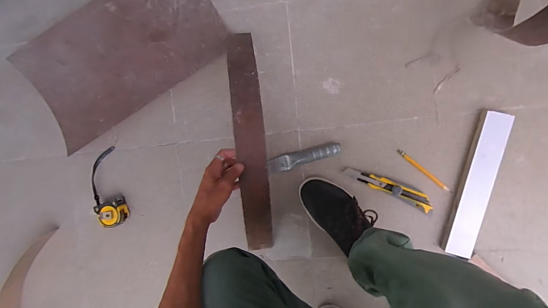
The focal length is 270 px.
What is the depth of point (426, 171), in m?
0.57
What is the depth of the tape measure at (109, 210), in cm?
65.9
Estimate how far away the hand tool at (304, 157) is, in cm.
60.6
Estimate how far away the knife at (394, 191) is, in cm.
58.5
